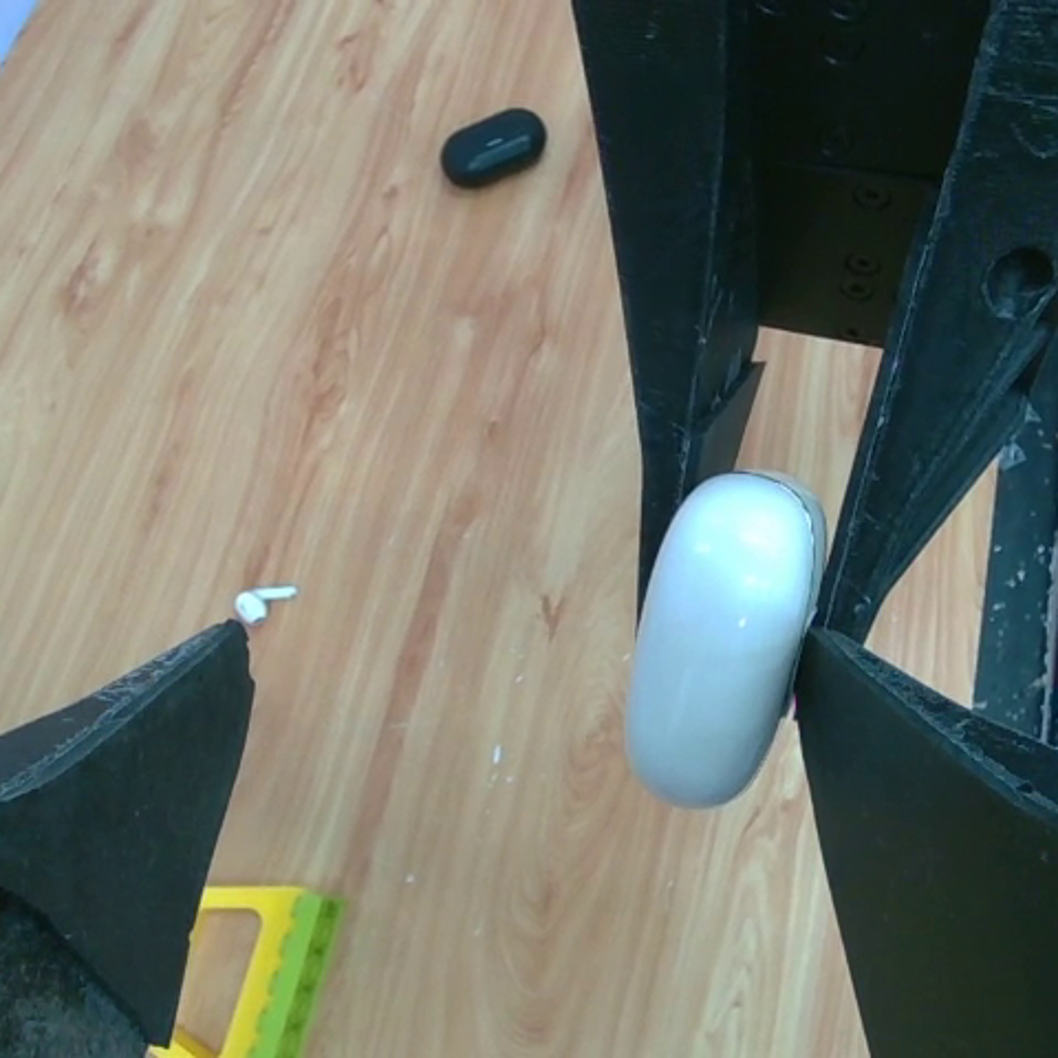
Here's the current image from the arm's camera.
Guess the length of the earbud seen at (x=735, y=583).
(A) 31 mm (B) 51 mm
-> B
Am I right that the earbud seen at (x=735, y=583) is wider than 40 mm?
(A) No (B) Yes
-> A
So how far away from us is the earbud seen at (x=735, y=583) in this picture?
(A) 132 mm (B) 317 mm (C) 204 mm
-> A
